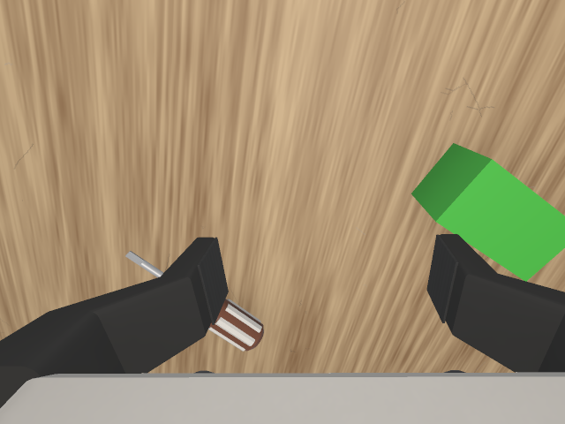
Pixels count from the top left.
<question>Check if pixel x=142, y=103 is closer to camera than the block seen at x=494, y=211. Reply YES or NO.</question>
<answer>NO</answer>
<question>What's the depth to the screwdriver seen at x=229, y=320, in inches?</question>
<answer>roughly 7.7 inches</answer>
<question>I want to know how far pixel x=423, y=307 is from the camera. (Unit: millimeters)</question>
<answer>roughly 199 millimeters</answer>
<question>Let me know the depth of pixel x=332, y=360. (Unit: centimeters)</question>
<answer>roughly 22.8 centimeters</answer>
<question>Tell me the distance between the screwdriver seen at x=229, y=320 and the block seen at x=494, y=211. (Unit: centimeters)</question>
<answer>roughly 16.8 centimeters</answer>
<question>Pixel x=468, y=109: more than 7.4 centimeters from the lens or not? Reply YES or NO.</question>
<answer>YES</answer>
